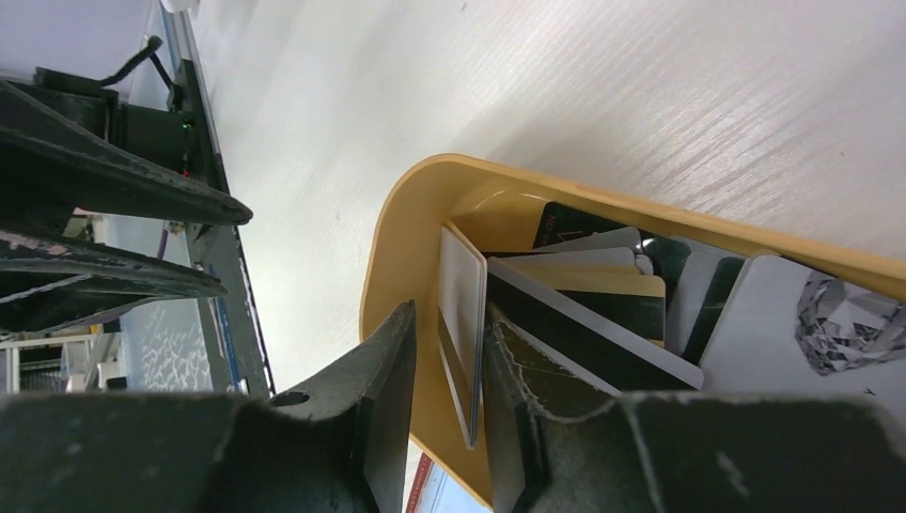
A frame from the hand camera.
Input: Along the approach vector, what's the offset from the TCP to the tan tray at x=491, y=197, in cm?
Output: ~5.4 centimetres
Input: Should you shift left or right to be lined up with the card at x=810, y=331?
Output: Right
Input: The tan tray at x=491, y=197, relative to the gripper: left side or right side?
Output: Right
